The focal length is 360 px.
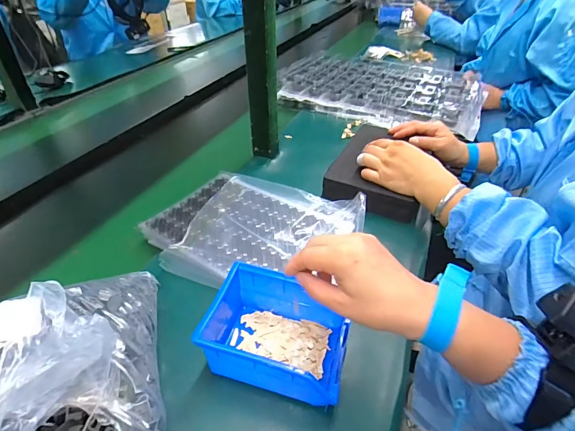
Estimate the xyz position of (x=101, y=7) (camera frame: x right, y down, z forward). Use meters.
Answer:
(-0.832, -0.931, 1.595)

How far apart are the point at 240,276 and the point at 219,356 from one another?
94 mm

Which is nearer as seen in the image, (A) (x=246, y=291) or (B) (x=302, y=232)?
(A) (x=246, y=291)

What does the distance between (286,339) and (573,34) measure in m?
1.013

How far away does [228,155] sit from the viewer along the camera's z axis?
741 mm

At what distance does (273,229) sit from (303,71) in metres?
0.681

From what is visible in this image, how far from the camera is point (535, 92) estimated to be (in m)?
0.996

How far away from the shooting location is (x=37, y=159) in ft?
3.301

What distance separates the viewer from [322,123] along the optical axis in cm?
92.1

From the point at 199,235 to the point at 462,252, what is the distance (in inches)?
14.45

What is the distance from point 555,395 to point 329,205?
1.255 ft

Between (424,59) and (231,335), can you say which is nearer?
(231,335)

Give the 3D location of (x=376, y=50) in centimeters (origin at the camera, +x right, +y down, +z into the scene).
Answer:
(33.7, -62.6, 134.8)

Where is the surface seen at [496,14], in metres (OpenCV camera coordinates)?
(0.753, -0.725, 1.286)

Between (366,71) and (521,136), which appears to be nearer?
(521,136)

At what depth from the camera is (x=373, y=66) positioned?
109.6 centimetres

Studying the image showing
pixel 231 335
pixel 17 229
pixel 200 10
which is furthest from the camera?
pixel 200 10

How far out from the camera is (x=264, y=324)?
0.417 meters

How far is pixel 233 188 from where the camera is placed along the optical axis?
610mm

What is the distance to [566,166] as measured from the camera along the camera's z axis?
0.492 m

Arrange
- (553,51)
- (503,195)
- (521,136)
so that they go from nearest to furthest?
1. (503,195)
2. (521,136)
3. (553,51)

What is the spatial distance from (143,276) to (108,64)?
1463 mm

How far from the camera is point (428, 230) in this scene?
1.836 feet
